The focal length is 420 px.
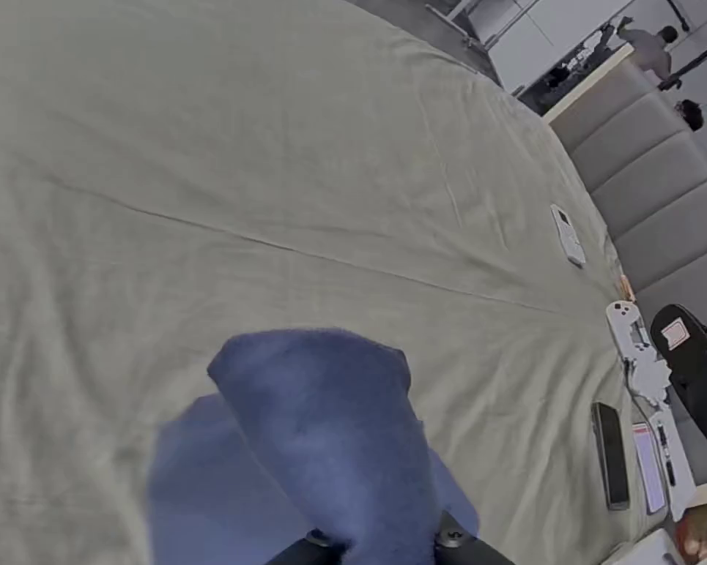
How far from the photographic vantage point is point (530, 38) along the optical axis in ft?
8.718

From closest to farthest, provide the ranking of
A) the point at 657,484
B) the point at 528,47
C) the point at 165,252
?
the point at 165,252 → the point at 657,484 → the point at 528,47

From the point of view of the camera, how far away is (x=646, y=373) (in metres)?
0.659

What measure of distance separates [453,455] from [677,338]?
0.734 ft

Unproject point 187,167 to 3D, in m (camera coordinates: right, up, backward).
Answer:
(-0.153, 0.108, -0.361)

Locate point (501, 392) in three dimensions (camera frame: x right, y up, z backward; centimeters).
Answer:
(16.6, -12.3, -43.8)

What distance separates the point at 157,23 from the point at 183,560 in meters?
0.588

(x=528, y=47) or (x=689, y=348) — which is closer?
(x=689, y=348)

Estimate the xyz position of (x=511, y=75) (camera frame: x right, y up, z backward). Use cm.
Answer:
(113.1, 157.9, -273.9)

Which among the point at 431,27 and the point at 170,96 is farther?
the point at 431,27

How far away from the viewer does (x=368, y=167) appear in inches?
20.12

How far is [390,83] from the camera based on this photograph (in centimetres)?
69.0

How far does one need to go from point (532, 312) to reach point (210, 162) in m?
0.461

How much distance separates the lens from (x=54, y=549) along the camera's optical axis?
0.545 feet

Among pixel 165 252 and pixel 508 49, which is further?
pixel 508 49

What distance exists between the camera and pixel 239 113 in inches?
17.25

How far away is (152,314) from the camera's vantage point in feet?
0.917

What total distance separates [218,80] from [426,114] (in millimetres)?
383

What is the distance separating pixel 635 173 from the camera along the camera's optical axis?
2.916 feet

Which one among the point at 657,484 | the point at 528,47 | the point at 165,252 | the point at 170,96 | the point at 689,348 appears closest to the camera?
the point at 689,348

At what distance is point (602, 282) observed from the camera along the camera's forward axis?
0.773 metres

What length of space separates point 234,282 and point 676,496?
836 mm

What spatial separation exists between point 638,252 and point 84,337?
106.7cm
